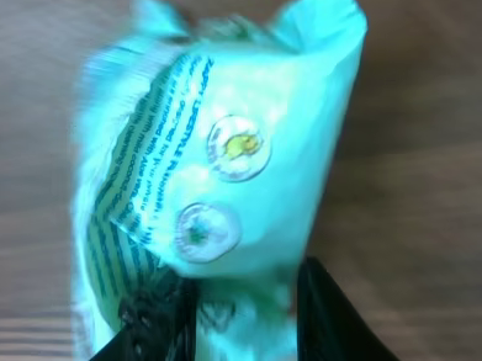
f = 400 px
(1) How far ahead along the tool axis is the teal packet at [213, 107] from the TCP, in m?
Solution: Still 0.007 m.
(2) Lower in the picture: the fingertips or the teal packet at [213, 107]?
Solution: In the picture, the fingertips appear lower than the teal packet at [213, 107].
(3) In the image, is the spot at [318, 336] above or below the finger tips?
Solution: The spot at [318, 336] appears below the finger tips in the image.
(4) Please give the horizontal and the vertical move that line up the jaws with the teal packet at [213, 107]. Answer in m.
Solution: I'd say 0.006 m left and 0.042 m up.
